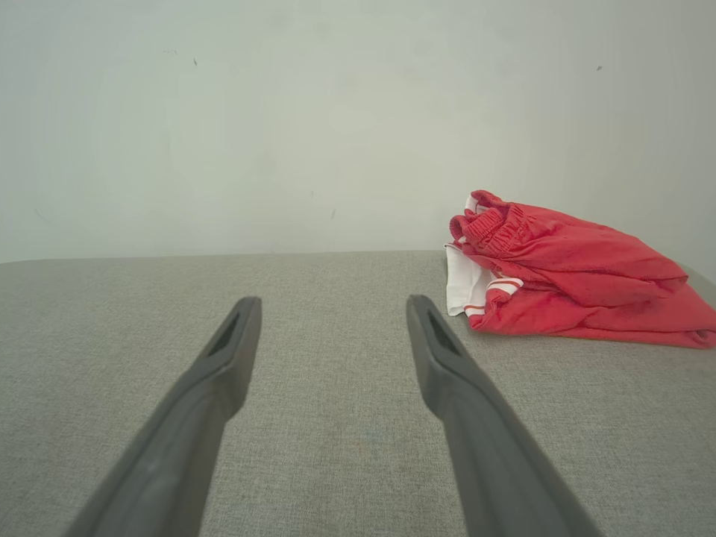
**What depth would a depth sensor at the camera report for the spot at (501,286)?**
about 29.2 cm

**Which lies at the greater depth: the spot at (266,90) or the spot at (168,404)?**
the spot at (266,90)

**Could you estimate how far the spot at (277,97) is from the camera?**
about 51.8 cm

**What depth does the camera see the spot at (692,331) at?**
about 28.3 cm

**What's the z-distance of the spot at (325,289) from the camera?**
about 37.1 cm

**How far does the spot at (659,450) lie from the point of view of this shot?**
about 20.9 cm

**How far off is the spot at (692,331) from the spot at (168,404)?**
about 36.6 cm

